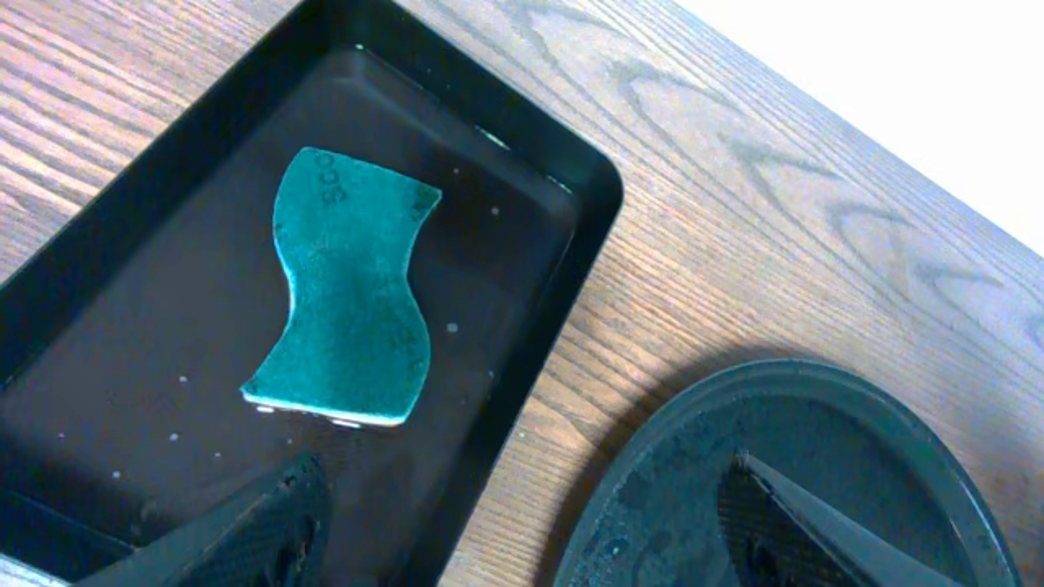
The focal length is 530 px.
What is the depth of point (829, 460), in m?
0.34
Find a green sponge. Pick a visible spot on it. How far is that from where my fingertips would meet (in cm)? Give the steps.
Where the fingertips would meet: at (521, 482), depth ≈ 9.5 cm
Green sponge: at (348, 286), depth ≈ 23.1 cm
Ahead = object depth - fingertip depth = 23.1 - 9.5 = 13.6 cm
Right of the fingertips ≈ -7.7 cm
Down from the fingertips ≈ -3.8 cm
Straight-line distance = √(ahead² + right² + down²) = √(13.6² + (-7.7)² + (-3.8)²) = 16.1 cm
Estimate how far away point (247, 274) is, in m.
0.24
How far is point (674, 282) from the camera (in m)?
0.34
